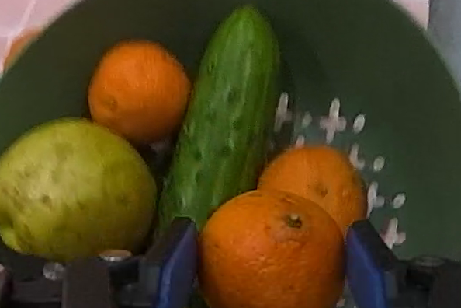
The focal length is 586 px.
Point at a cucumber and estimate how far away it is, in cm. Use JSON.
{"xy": [228, 116], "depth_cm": 23.5}
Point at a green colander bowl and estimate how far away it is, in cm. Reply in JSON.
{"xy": [321, 7], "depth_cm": 24.0}
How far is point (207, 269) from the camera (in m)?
0.136
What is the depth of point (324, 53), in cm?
25.8
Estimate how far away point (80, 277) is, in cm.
9.2
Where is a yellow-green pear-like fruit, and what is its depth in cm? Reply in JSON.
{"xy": [69, 187], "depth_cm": 20.0}
